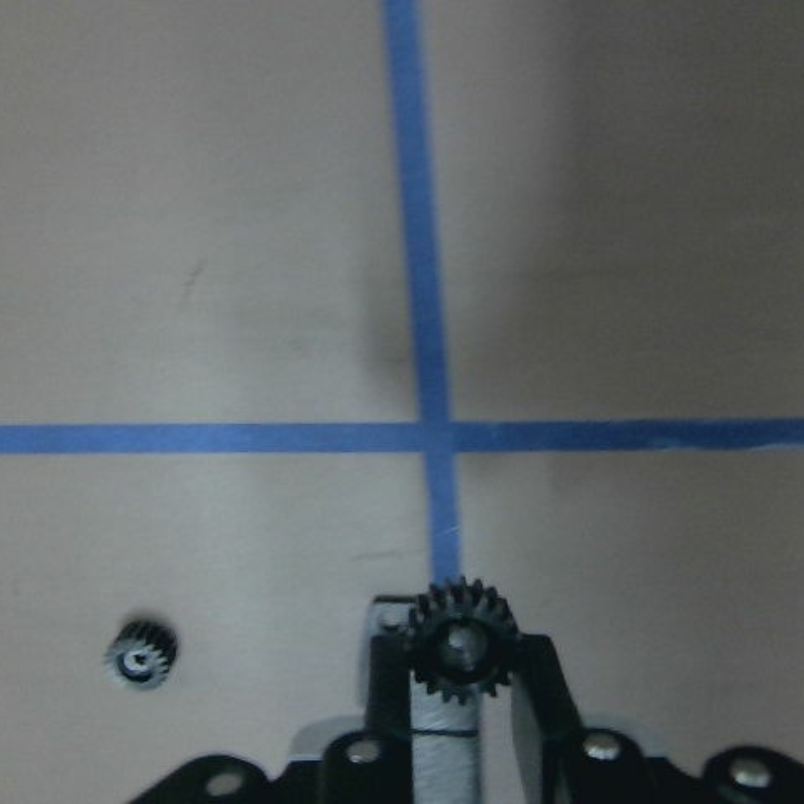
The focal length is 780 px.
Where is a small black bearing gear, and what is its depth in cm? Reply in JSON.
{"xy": [464, 628], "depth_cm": 16.2}
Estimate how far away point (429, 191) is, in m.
0.215
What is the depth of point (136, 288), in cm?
22.9
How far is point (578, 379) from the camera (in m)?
0.227
